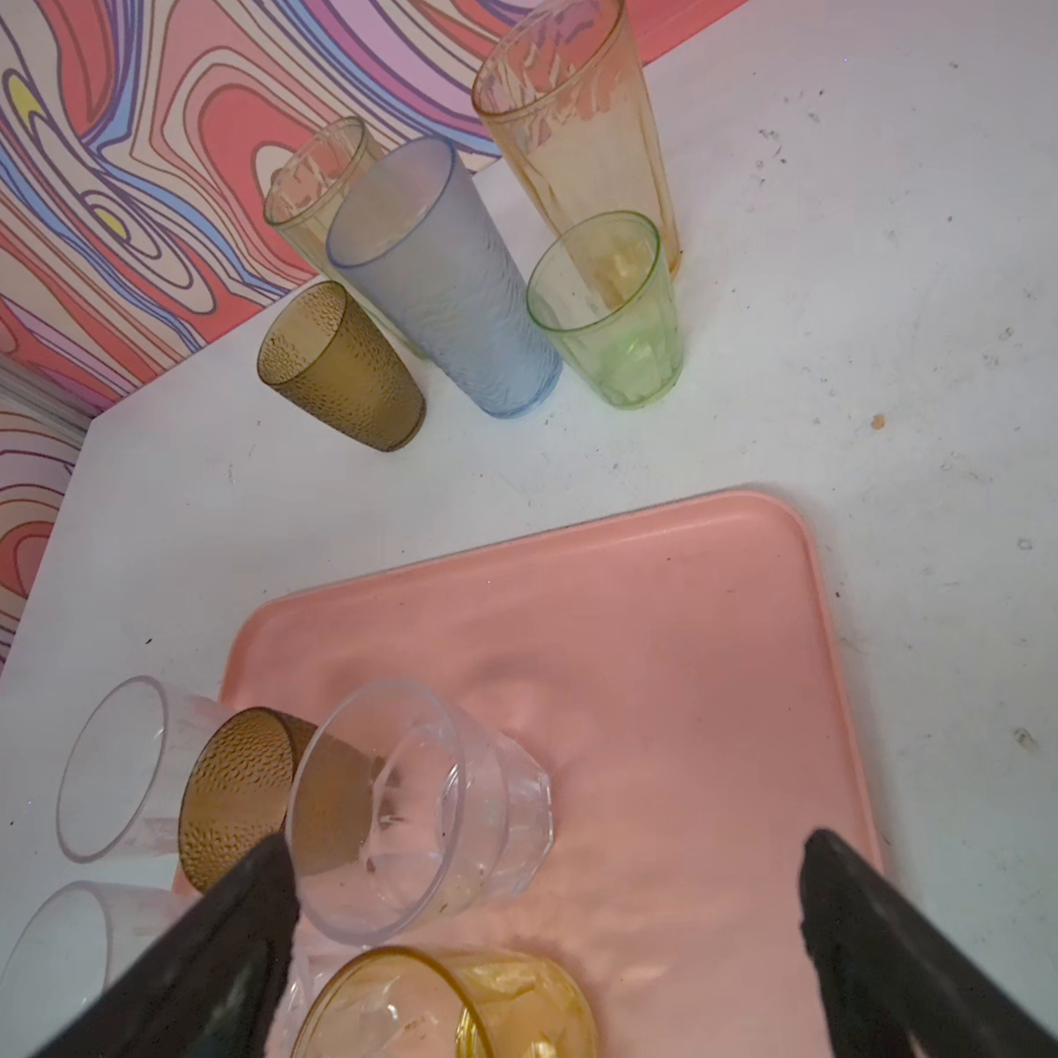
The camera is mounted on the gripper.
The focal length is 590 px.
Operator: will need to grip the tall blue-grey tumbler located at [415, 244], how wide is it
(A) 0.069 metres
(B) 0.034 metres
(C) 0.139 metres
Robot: (A) 0.069 metres
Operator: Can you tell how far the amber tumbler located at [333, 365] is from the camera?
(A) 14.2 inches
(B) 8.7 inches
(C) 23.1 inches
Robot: (A) 14.2 inches
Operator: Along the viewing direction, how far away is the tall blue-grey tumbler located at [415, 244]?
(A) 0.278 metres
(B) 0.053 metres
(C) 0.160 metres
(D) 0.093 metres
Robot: (A) 0.278 metres
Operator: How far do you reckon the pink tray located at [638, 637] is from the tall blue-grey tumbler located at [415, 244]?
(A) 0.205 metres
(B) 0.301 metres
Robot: (A) 0.205 metres
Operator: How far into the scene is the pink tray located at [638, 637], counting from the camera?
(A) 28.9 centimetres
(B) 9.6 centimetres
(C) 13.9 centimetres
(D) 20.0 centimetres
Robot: (A) 28.9 centimetres
